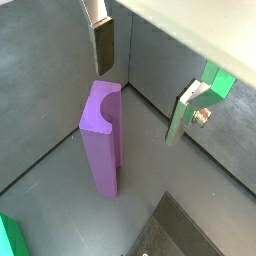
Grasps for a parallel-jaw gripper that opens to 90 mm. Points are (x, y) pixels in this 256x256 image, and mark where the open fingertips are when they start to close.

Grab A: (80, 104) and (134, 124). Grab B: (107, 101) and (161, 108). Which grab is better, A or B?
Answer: A

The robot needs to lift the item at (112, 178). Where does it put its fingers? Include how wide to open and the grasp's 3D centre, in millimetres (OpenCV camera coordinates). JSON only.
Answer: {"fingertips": [[78, 152], [124, 102]], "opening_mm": 81, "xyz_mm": [-28, -4, 203]}

